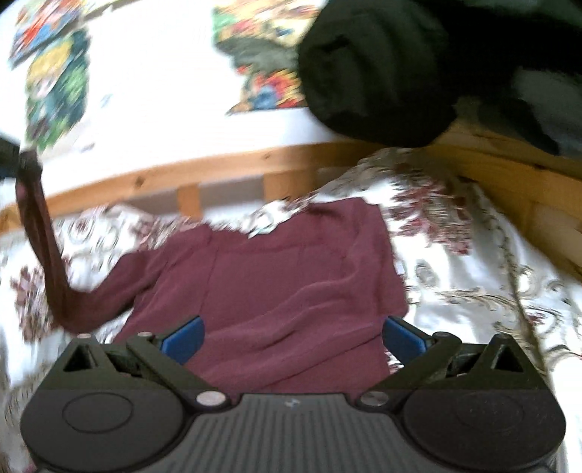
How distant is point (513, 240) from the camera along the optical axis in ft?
0.961

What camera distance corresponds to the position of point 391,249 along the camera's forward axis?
1.078ft

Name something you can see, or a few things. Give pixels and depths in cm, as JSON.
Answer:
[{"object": "bedspread", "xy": [478, 291], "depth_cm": 28.8}]

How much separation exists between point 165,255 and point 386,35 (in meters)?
0.460

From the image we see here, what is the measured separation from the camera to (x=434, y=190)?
40.4 centimetres

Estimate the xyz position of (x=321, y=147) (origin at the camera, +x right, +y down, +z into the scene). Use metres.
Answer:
(0.064, -0.188, 0.565)

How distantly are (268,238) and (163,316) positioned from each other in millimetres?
210

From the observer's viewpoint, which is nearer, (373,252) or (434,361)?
(434,361)

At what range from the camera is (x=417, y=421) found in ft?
0.140

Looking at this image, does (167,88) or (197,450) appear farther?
(167,88)

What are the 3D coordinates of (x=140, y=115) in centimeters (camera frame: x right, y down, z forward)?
(-34.8, -28.5, 53.4)

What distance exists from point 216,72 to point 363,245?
497mm

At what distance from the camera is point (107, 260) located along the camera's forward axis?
0.453m

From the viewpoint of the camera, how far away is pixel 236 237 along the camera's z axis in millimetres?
478

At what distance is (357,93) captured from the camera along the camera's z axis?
0.316 m

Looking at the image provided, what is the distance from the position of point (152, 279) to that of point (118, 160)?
35.7 centimetres

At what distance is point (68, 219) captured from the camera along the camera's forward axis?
1.486 ft

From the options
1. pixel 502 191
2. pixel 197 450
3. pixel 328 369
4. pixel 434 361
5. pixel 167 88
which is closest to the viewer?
pixel 197 450
